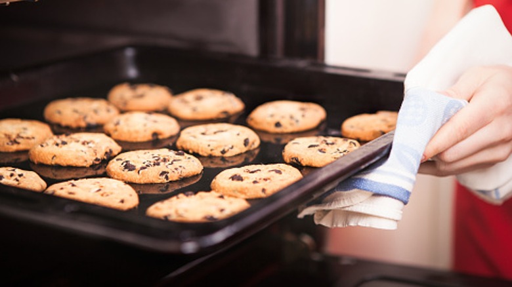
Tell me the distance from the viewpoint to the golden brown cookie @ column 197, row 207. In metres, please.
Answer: Close to 0.691 metres.
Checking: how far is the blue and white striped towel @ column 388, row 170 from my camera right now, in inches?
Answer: Looks like 29.0 inches.
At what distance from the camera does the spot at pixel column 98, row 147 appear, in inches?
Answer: Close to 34.0 inches.
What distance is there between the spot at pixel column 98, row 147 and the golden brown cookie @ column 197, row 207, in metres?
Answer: Best guess: 0.205 metres.
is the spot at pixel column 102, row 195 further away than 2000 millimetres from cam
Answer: nope
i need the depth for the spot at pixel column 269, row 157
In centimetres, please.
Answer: It's about 86.3 centimetres away.
